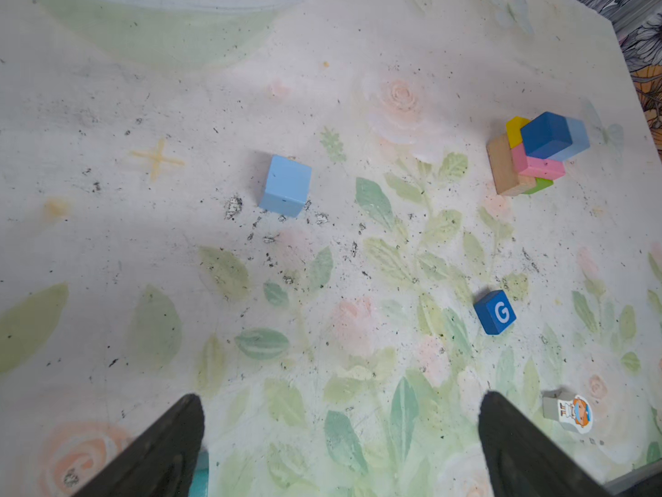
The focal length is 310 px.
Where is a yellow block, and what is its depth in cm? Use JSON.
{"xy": [513, 126], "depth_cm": 33.5}
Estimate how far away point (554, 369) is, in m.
0.318
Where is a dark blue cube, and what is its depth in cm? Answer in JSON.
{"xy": [495, 311], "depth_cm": 28.7}
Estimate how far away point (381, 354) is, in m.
0.247
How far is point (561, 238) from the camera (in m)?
0.381
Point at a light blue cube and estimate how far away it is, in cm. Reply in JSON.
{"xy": [286, 192], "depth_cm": 21.8}
